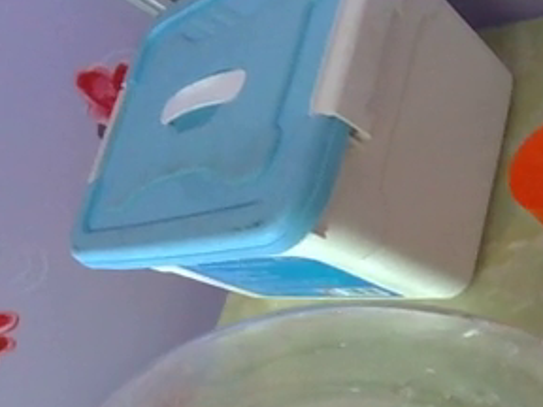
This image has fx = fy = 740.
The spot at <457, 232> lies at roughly 0.492 meters from the camera.
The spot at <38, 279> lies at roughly 0.742 meters from the camera.
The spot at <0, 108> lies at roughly 0.725 meters from the camera.
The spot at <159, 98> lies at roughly 0.618 meters from the camera.
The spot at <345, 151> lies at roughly 0.415 meters from the camera.
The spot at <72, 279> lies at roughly 0.760 meters from the camera.
